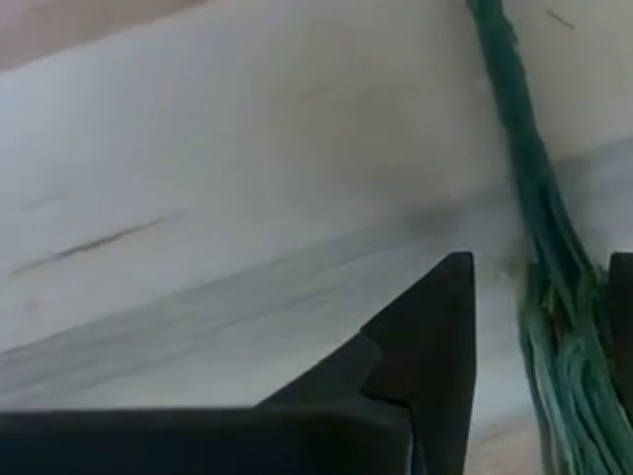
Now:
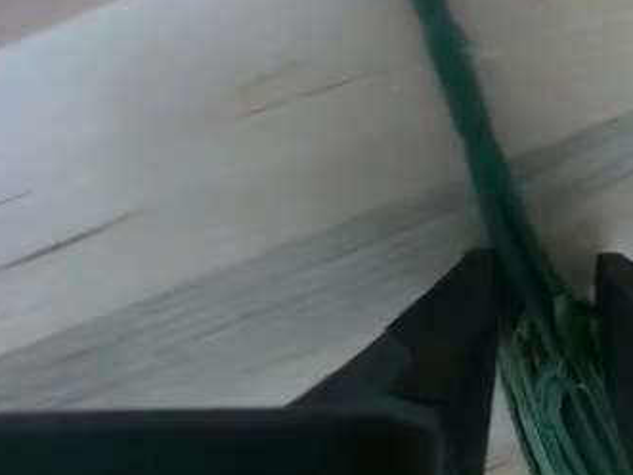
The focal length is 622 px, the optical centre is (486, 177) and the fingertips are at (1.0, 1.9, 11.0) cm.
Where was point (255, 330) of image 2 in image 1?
[285, 317]
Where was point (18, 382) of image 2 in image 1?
[54, 363]
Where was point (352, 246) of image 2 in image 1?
[388, 242]
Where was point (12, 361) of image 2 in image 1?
[49, 345]
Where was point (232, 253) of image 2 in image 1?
[270, 250]
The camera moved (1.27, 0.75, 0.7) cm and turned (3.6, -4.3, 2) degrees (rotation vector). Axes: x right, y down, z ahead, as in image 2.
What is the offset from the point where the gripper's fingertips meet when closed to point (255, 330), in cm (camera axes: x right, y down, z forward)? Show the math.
In image 1: (285, 317)
Lens distortion: small
Without the rotation = (285, 317) rotated by (-3.6, 4.3, -2) degrees = (338, 361)
Disparity in x = 338 - 255 = 83 px
Pixels from centre = 338 - 486 = -148 px
Depth = (focal length * move right - pixels from centre * move ahead) / disparity = (622 * 1.27 - (-148) * 0.7) / 83 = (789.94 - (-103.6)) / 83 = 893.54 / 83 = 10.8 cm
Right of the camera = (x - centre x) * depth / focal length = (255 - 486) * 10.8 / 622 = -4.0 cm
Down from the camera = (y - centre y) * depth / focal length = (330 - 177) * 10.8 / 622 = 2.7 cm
Offset = (right, down, depth) - fingertips = (-4.0, 2.7, 10.8) - (1.0, 1.9, 11.0) = (-5.0, 0.8, -0.2) cm
Is that point where the fingertips would close? no
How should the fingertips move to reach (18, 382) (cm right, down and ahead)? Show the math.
In image 1: (54, 363)
Lens distortion: small
Without the rotation = (54, 363) rotated by (-3.6, 4.3, -2) degrees = (119, 410)
Disparity in x = 119 - 18 = 101 px
Pixels from centre = 119 - 486 = -367 px
Depth = (focal length * move right - pixels from centre * move ahead) / disparity = (622 * 1.27 - (-367) * 0.7) / 101 = (789.94 - (-256.9)) / 101 = 1046.84 / 101 = 10.4 cm
Right of the camera = (x - centre x) * depth / focal length = (18 - 486) * 10.4 / 622 = -7.8 cm
Down from the camera = (y - centre y) * depth / focal length = (382 - 177) * 10.4 / 622 = 3.4 cm
Offset = (right, down, depth) - fingertips = (-7.8, 3.4, 10.4) - (1.0, 1.9, 11.0) = (-8.8, 1.5, -0.6) cm
Is that point where the fingertips would close? no
